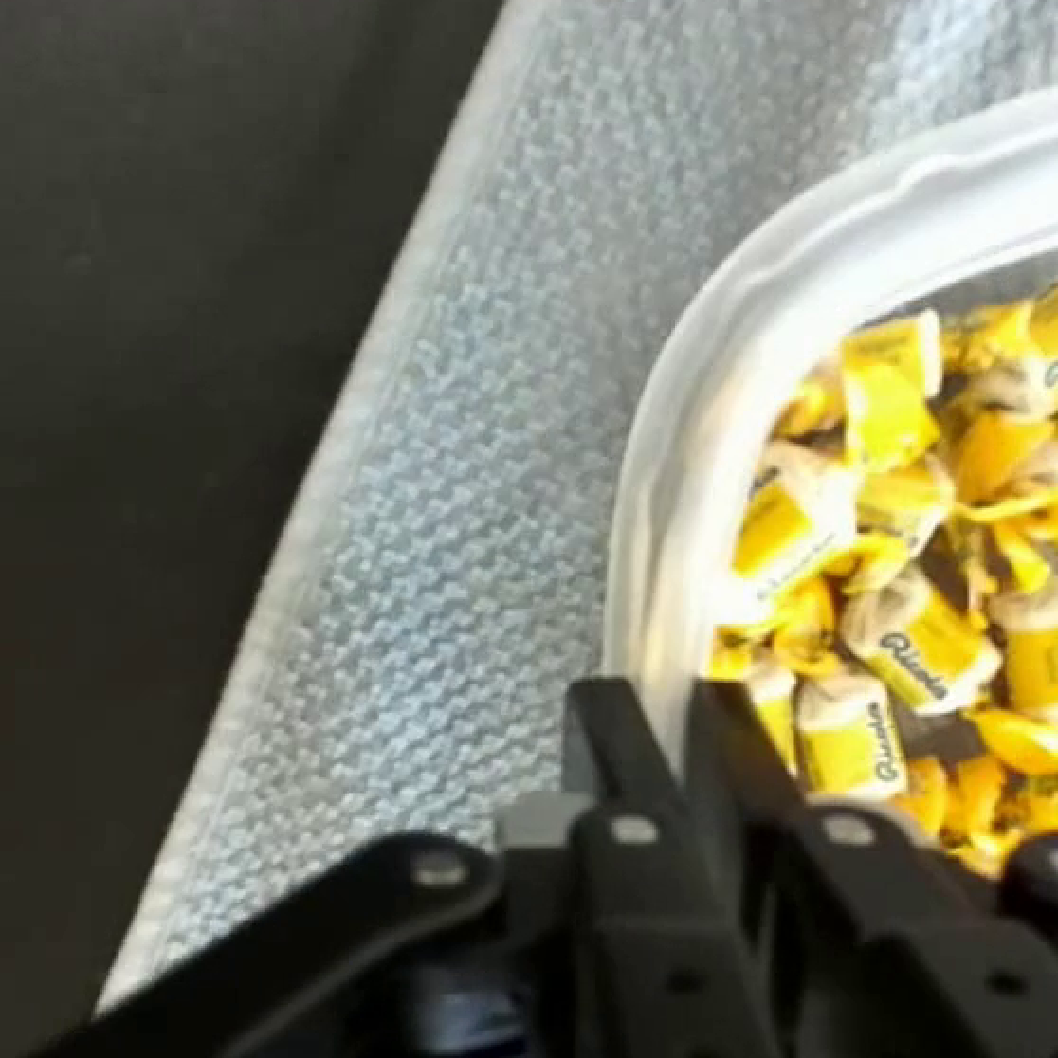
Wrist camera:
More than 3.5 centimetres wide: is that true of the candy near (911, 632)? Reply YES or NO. NO
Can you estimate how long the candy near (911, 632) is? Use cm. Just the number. 2.3
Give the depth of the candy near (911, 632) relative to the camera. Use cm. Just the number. 20.4
